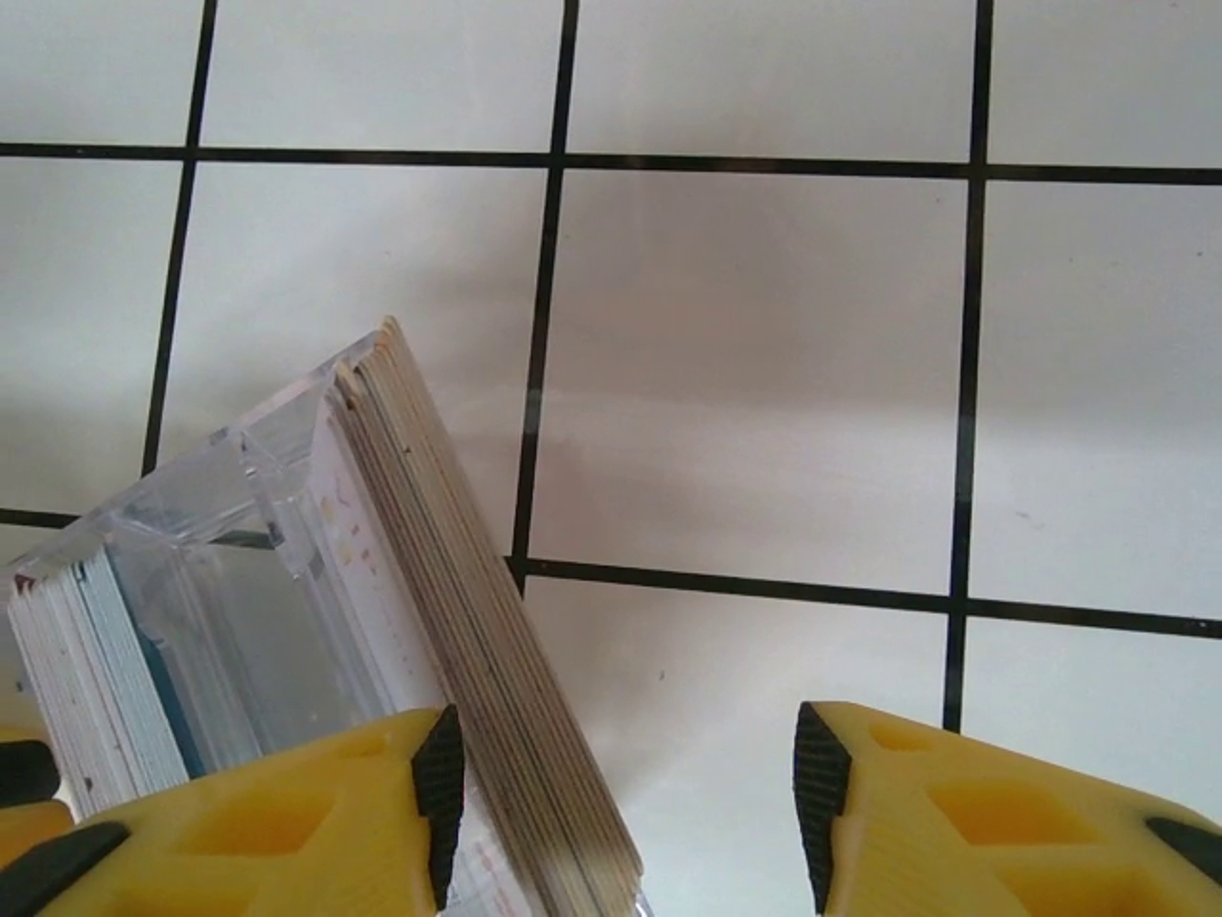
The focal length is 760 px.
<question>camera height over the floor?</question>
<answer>17.7 cm</answer>
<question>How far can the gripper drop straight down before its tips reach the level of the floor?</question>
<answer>8.2 cm</answer>
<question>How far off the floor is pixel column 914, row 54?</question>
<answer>0.0 cm</answer>
